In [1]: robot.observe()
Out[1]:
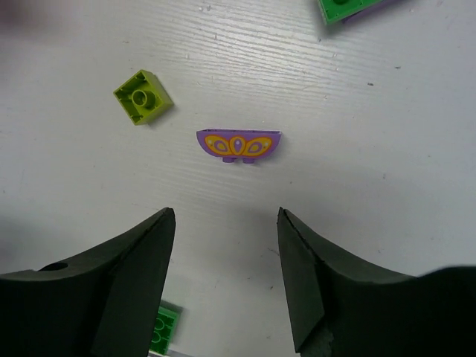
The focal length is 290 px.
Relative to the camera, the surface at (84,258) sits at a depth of 85 mm.
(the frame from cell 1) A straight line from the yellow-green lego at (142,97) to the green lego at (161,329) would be 217 mm long.
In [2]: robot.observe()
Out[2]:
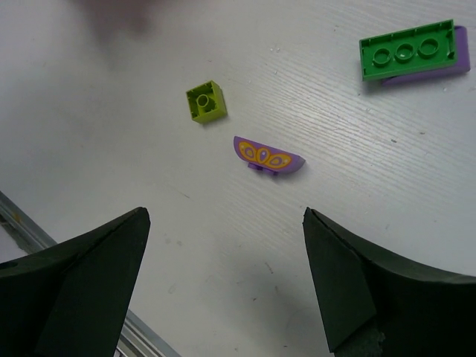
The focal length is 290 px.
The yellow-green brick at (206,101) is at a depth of 303 mm.
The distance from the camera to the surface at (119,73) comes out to 362 mm.
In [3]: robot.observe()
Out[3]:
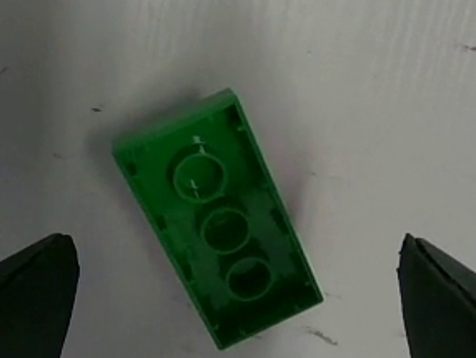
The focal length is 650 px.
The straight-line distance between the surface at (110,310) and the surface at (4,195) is 48 mm.
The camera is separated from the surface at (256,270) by 173 mm.
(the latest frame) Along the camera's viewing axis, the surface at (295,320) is 218 mm out.
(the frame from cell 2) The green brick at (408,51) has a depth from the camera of 224 mm.
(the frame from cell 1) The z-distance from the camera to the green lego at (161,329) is 281 mm.
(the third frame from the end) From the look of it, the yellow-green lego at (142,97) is 241 mm from the camera.
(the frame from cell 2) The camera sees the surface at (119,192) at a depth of 355 mm.
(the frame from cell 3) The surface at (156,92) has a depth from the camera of 179 mm.
